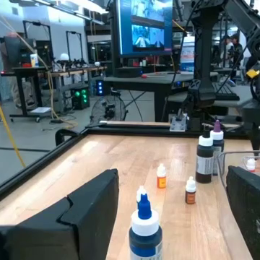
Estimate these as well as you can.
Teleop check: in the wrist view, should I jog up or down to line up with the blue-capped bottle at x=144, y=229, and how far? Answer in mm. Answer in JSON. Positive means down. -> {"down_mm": 111}
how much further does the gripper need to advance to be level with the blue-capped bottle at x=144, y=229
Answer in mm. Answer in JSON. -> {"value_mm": 84}
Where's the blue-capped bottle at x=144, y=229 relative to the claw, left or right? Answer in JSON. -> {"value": "left"}
